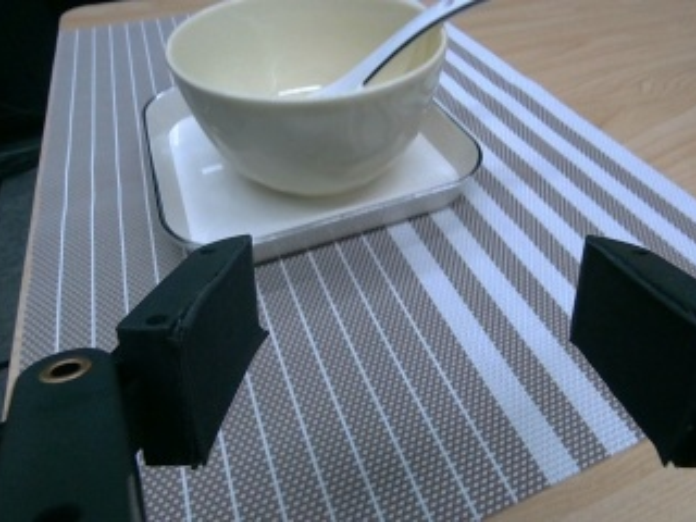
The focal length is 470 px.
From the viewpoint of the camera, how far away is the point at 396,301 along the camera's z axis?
189mm

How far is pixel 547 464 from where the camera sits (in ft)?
0.46

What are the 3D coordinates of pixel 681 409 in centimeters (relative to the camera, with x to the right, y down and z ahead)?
(5.1, 2.3, 6.9)

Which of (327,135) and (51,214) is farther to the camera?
(51,214)

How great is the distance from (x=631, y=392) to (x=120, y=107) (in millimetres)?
325

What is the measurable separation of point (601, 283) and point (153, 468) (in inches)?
5.45

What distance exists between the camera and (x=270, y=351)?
0.577 feet

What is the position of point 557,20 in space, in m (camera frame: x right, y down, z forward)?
(0.179, -0.205, 0.389)

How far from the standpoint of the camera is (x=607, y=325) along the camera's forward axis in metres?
0.09

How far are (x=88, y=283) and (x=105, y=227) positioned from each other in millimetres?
36

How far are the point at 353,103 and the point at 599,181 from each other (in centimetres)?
14.4

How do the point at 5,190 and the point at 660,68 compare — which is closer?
the point at 660,68

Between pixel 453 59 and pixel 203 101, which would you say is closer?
pixel 203 101

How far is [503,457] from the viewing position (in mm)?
144

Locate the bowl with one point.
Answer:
(299, 98)

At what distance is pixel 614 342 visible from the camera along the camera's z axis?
0.278 ft

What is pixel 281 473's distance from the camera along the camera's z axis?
14.6cm

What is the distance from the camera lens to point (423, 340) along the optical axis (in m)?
0.17
